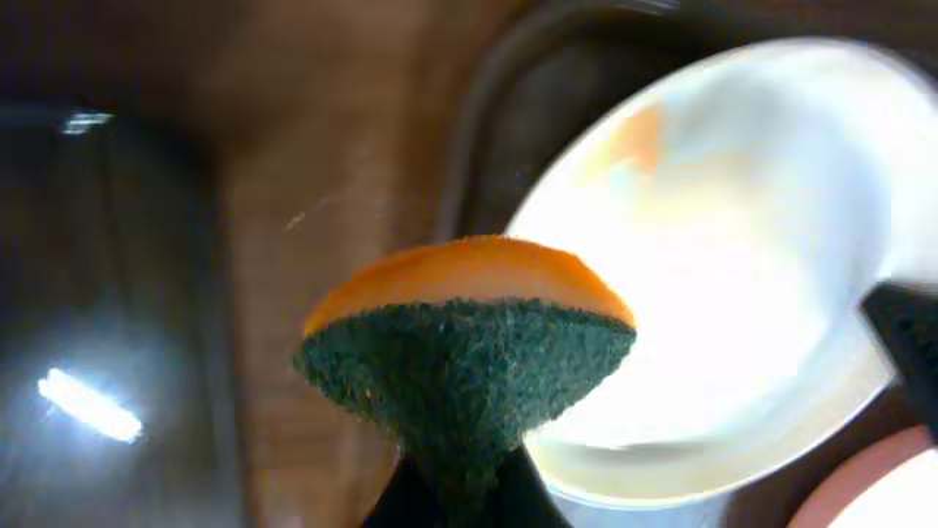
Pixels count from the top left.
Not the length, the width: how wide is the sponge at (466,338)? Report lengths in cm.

4.0 cm

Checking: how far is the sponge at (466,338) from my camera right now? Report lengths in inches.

2.7 in

